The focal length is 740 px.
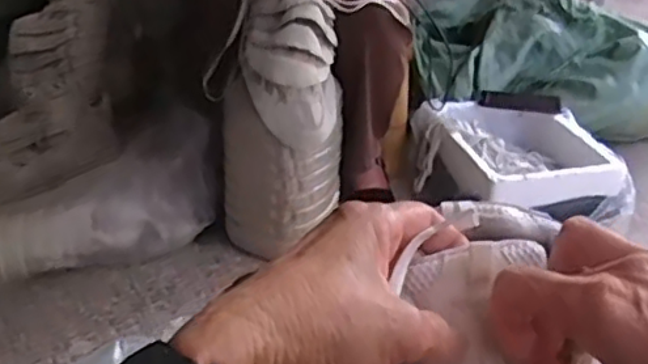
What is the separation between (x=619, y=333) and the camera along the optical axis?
0.922 feet

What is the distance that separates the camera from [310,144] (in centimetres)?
115.4

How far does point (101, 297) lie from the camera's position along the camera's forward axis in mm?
1205

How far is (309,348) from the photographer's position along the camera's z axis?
10.92 inches

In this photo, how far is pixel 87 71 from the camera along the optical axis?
63.70 inches

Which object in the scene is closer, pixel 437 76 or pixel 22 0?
pixel 437 76

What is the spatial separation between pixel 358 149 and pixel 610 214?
1.469 ft

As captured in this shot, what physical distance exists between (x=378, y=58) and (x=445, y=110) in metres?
0.270

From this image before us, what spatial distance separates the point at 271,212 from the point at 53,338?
39.1 cm

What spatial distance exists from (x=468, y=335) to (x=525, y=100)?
4.085 ft

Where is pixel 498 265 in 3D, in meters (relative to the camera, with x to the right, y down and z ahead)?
(0.082, 0.039, 0.351)

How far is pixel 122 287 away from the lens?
4.044 ft

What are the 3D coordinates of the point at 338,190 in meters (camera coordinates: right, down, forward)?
(0.026, 0.015, 1.340)

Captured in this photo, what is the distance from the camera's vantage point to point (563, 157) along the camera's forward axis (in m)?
1.420

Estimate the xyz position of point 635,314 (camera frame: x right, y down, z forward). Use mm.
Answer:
(116, 50, 280)

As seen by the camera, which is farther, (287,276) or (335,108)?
(335,108)

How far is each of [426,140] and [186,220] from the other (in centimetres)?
49.6

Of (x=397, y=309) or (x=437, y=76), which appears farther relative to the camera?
(x=437, y=76)

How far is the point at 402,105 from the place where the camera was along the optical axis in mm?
1513

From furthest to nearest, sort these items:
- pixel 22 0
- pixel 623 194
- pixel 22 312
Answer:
pixel 22 0 → pixel 623 194 → pixel 22 312

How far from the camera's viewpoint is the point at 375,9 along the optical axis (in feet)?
3.906

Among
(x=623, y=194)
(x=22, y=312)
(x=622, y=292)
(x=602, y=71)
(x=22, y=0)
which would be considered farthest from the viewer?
(x=22, y=0)

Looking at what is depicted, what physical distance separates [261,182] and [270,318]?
0.952 meters
